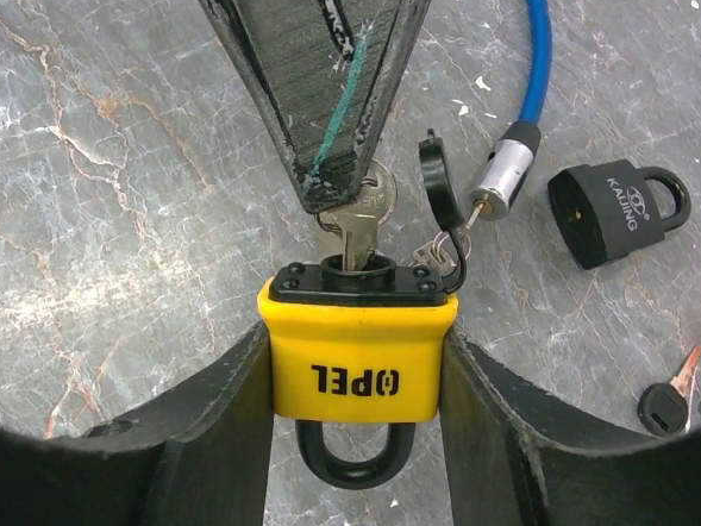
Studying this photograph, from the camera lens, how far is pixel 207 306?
0.816 feet

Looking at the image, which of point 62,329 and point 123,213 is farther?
point 123,213

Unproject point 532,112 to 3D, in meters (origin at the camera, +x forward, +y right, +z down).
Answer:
(0.304, 0.109, -0.090)

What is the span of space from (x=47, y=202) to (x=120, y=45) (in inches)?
3.80

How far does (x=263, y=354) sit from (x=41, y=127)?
0.214 meters

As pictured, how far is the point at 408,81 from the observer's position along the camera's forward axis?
30.9 cm

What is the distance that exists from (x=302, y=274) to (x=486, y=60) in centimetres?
25.3

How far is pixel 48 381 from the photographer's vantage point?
0.743ft

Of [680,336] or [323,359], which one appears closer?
[323,359]

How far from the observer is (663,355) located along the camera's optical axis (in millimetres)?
286

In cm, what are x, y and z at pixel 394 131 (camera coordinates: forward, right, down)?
(29.6, 2.5, -7.5)

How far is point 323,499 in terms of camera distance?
0.232 meters

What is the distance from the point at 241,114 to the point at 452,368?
0.214m

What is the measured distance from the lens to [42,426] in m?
0.221

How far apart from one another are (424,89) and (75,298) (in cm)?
22.1

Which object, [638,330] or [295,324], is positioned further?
[638,330]

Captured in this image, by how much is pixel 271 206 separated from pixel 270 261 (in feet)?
0.098

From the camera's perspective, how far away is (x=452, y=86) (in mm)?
314

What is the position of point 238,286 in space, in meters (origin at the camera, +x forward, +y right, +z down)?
(0.254, -0.055, 0.011)

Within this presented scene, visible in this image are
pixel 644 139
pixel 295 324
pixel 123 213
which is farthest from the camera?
pixel 644 139

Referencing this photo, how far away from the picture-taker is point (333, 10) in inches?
4.22

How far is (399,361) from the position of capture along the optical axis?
125 mm

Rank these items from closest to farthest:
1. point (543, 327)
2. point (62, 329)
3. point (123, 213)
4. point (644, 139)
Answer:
1. point (62, 329)
2. point (123, 213)
3. point (543, 327)
4. point (644, 139)
